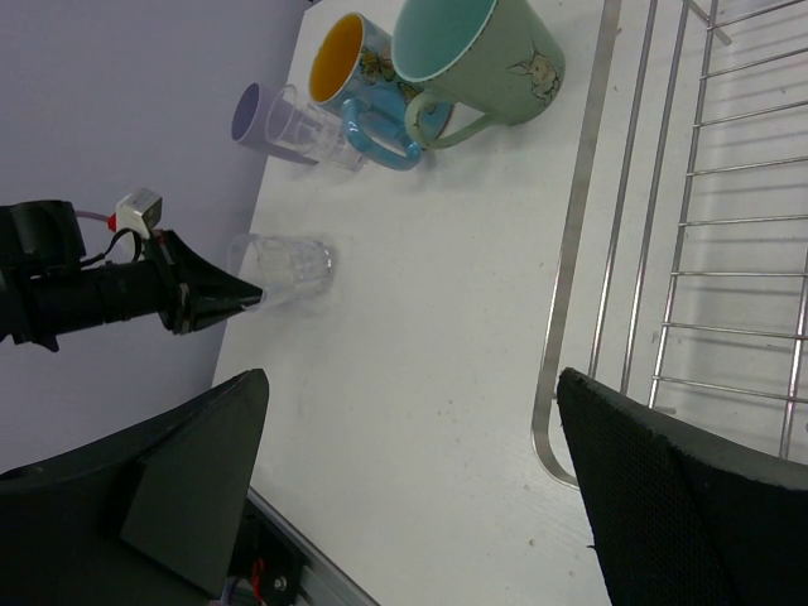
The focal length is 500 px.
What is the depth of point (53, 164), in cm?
63.3
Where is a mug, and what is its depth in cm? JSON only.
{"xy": [486, 56], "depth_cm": 32.9}
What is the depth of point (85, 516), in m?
0.067
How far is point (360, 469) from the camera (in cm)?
47.8
